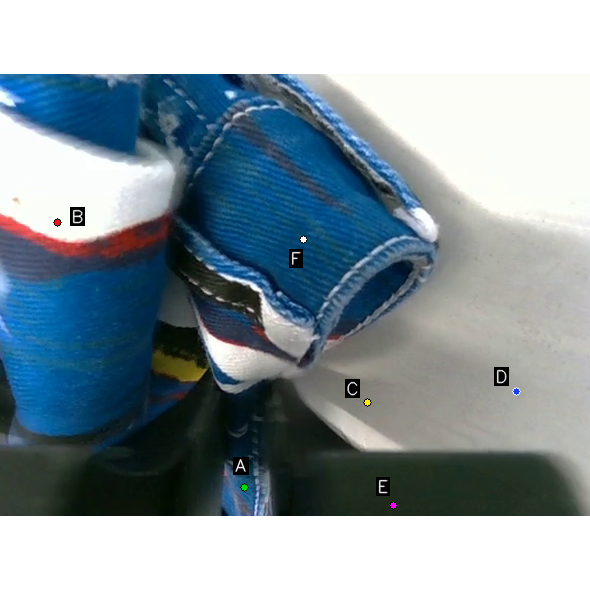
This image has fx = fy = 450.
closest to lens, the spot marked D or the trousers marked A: the spot marked D
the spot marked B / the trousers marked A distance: 92 mm
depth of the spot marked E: 40 mm
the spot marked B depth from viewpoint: 73 mm
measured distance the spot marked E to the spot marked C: 92 mm
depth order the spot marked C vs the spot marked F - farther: the spot marked C
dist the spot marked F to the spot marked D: 57 mm
